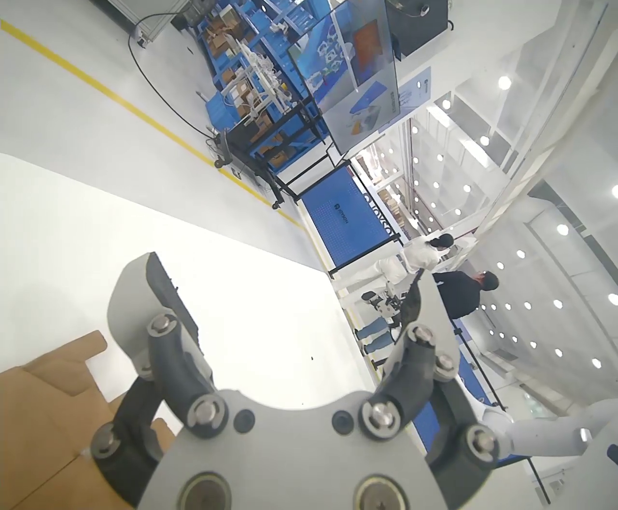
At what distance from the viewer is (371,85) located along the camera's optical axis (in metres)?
2.130

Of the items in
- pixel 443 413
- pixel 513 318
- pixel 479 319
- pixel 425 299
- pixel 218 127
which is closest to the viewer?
pixel 443 413

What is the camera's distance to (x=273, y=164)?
10.781 feet

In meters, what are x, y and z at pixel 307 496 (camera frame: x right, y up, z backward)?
(0.002, -0.048, -0.044)

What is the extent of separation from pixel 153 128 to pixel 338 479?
2060mm

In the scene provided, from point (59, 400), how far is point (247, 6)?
230.38 inches

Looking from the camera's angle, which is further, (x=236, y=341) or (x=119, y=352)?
(x=236, y=341)

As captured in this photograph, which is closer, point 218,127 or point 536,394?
point 218,127

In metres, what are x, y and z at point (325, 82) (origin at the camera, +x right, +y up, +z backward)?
(0.262, 1.551, -1.968)

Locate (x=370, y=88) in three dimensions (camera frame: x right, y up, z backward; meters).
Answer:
(0.718, 1.644, -2.150)

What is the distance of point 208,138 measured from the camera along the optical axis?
2298 millimetres

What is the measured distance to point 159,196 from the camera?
1281 millimetres

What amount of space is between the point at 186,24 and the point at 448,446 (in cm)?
537.1

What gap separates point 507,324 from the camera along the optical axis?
17.863 feet

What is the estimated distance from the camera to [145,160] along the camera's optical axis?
4.366 ft

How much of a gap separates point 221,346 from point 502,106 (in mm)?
5177

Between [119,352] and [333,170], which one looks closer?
[119,352]

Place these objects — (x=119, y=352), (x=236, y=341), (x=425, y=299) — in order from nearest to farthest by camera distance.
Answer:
(x=425, y=299)
(x=119, y=352)
(x=236, y=341)

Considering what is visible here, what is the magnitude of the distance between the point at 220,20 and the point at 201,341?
6.000 meters

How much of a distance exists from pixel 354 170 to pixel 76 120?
3.601 m

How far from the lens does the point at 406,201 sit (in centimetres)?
582.6

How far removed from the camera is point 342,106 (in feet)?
7.358

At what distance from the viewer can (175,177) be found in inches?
59.02
